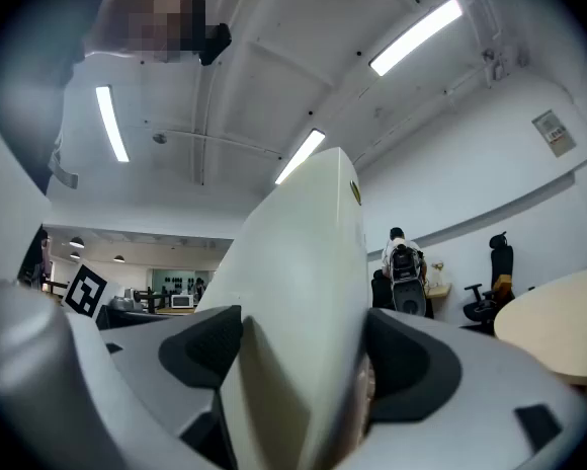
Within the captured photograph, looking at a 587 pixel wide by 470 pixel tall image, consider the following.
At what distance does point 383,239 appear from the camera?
235.1 centimetres

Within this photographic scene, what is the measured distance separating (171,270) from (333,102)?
656.8 cm

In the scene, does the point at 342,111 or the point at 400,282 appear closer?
the point at 400,282

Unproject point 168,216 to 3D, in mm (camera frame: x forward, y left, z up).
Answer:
(2750, 2677, 394)

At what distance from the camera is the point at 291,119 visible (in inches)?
78.95

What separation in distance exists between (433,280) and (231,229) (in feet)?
12.273

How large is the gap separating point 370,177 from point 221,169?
2.968 meters

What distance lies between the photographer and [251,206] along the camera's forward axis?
351.0 centimetres

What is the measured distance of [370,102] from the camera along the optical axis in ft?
5.315

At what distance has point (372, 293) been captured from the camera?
243.4cm

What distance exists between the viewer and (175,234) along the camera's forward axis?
273.2 centimetres

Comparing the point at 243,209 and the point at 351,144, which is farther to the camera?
the point at 243,209

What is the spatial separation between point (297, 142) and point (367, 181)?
1506 mm

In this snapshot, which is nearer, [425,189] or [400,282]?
[400,282]

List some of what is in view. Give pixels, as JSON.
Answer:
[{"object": "panel", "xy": [307, 248]}]

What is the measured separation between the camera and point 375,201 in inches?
97.95

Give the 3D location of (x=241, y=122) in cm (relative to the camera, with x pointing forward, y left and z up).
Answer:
(197.6, 81.6, 173.6)

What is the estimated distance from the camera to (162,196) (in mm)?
2758
